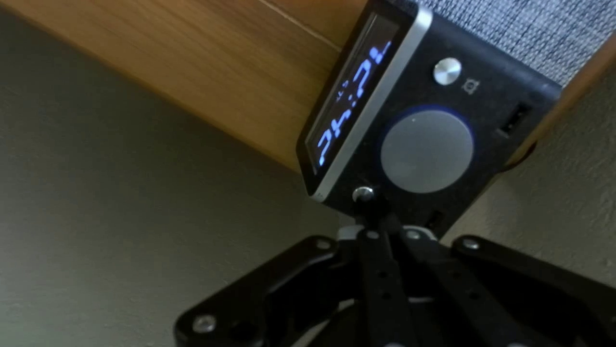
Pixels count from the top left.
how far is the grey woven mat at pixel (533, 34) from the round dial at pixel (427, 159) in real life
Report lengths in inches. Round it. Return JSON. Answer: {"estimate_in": 4}
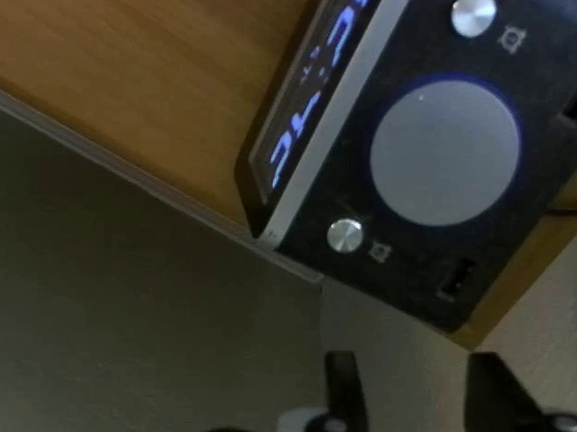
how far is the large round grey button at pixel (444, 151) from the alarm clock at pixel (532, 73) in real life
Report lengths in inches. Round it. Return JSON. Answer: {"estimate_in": 1}
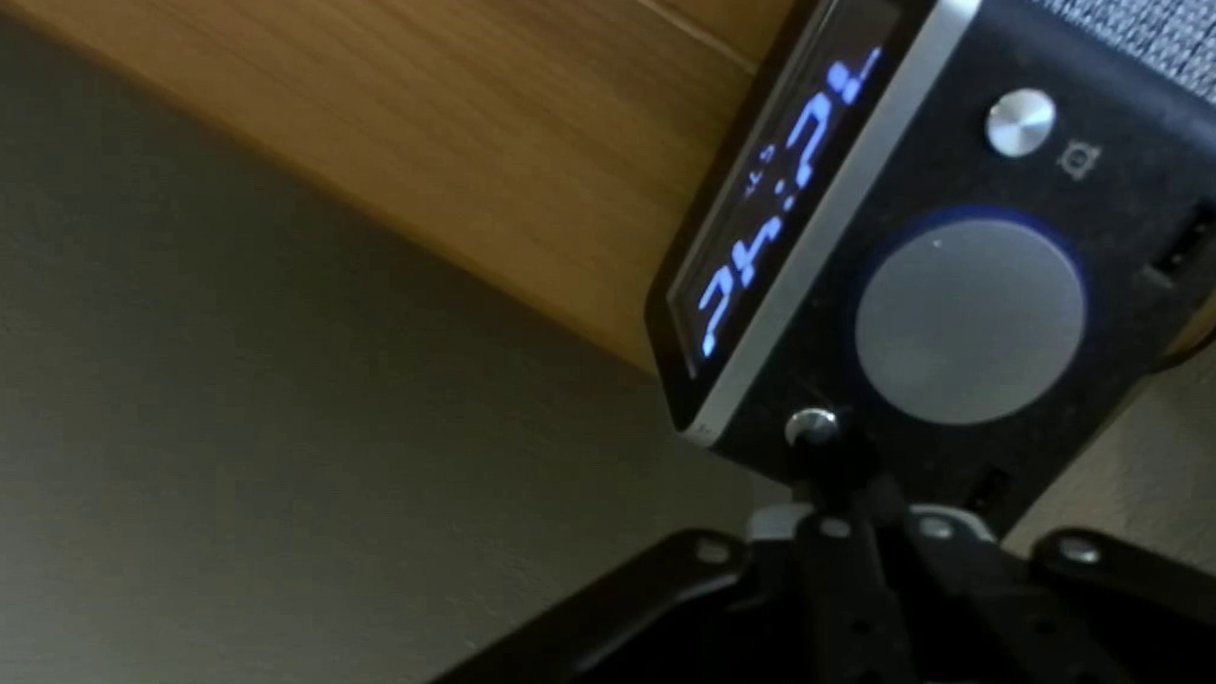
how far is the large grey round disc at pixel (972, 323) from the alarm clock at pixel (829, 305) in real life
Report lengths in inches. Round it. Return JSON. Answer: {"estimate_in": 1}
